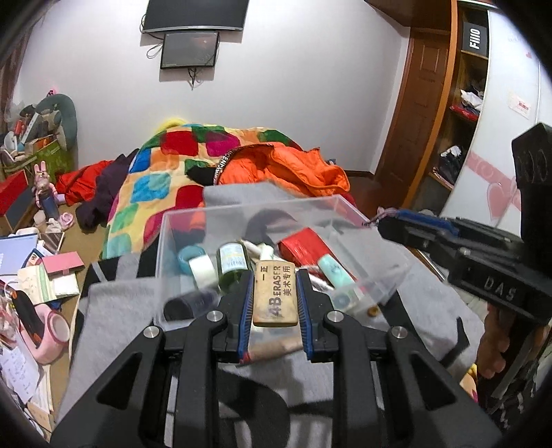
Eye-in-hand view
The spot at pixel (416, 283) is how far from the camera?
approximately 27.3 cm

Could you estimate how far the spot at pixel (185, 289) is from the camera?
approximately 23.6 cm

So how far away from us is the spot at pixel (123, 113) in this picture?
approximately 114.3 cm

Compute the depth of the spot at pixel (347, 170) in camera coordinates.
approximately 233.0 cm

